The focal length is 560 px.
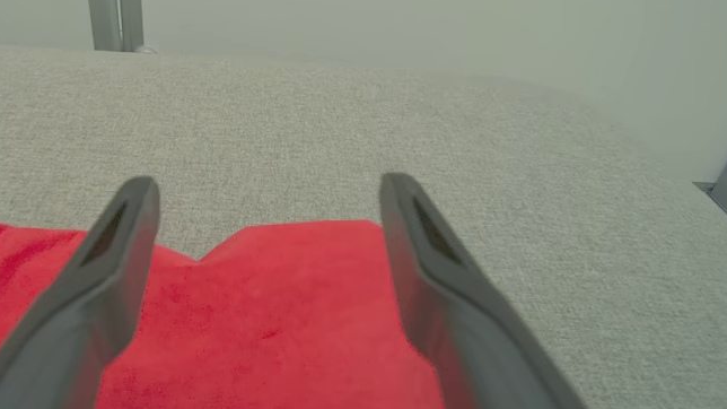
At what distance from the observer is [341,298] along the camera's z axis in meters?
0.213

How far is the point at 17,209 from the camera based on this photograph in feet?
0.822

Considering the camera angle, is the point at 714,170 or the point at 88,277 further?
the point at 714,170

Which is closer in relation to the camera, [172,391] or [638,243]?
[172,391]

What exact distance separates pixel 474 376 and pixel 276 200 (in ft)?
0.762

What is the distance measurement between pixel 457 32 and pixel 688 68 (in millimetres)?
342

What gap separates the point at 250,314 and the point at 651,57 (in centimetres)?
83.5

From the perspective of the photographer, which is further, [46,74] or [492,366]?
[46,74]

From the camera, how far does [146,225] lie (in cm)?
9.1

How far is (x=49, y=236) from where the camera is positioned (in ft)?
0.676

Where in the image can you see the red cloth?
(261, 399)

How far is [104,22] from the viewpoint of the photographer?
27.50 inches

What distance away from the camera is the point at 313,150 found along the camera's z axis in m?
0.345

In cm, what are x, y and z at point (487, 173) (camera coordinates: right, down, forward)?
(7.4, -2.0, 36.6)

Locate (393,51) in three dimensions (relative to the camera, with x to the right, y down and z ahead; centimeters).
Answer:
(4.2, -21.8, 80.0)

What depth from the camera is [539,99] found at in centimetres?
49.2

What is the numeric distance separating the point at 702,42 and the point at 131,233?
3.125 feet

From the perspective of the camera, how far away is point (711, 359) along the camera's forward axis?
28.2 centimetres
